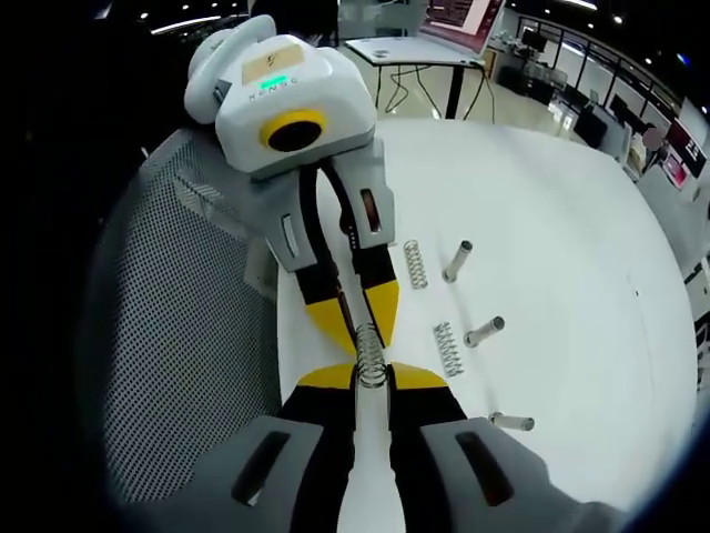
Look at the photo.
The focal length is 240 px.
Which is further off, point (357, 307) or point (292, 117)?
Point (357, 307).
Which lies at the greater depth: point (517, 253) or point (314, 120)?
Point (517, 253).
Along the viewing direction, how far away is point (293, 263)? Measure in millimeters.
138 millimeters.
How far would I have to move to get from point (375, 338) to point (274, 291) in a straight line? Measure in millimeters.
169 millimeters.
